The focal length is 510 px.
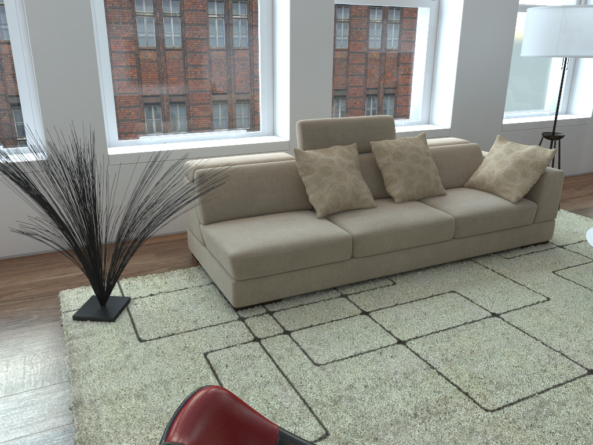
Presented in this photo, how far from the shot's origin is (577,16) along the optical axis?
379 cm

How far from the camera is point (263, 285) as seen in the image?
2880mm

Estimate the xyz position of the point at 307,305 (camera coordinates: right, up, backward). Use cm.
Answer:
(6, -48, -295)

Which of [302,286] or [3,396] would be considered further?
[302,286]

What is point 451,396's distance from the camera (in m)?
2.19

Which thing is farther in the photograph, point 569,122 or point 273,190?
point 569,122

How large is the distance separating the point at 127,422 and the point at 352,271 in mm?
1572

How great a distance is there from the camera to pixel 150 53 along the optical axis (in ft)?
12.9

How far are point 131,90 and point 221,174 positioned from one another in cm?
129

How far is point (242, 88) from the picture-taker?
14.3ft

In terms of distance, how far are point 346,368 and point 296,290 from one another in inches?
27.9

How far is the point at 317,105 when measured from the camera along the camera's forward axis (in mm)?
4324

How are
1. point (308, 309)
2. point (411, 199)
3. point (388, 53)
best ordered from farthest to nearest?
point (388, 53) → point (411, 199) → point (308, 309)

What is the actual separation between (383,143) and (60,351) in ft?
7.96

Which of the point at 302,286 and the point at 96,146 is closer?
the point at 302,286

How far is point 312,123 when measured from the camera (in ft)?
11.6

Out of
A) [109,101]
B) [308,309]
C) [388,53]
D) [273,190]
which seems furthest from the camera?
[388,53]

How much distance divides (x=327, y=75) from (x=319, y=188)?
140 centimetres

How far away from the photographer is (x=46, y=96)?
3.43m

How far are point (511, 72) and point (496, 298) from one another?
350 centimetres

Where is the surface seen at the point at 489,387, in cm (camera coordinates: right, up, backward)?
(85, -73, -225)

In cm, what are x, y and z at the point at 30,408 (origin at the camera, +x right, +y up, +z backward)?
(-111, -77, -213)

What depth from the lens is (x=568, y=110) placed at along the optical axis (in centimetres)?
615
